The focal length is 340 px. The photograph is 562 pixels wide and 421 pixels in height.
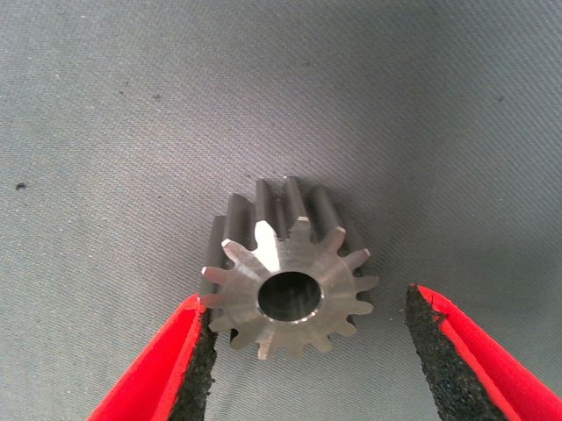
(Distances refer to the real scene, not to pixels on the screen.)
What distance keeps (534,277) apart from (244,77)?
11.6cm

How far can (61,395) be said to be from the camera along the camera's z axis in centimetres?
12.2

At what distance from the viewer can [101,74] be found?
0.078 meters

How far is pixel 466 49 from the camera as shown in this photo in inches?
3.23

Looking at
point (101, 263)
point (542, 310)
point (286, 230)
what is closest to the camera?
point (286, 230)

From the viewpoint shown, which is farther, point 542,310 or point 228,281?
point 542,310

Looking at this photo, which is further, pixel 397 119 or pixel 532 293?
pixel 532 293

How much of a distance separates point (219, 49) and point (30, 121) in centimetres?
4.9

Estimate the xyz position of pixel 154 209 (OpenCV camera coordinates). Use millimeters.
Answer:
(-36, -2, 94)

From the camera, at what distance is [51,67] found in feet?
0.251

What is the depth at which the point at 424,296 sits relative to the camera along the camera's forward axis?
3.41 inches

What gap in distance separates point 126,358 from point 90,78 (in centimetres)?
9.1

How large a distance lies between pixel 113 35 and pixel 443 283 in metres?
0.118

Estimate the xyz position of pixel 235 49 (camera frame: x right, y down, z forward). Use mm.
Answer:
(-11, -39, 78)

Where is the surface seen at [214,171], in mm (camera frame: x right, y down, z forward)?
(-18, -12, 91)

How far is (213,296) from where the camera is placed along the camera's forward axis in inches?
3.03

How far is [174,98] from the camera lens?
82mm

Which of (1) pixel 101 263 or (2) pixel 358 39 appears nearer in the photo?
(2) pixel 358 39

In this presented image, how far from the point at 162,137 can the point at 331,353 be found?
0.095 metres

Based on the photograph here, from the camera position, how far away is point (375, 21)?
0.078 meters

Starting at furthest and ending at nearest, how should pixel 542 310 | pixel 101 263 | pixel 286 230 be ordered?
pixel 542 310 → pixel 101 263 → pixel 286 230

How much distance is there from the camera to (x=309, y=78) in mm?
82

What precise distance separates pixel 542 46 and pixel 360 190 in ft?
0.185
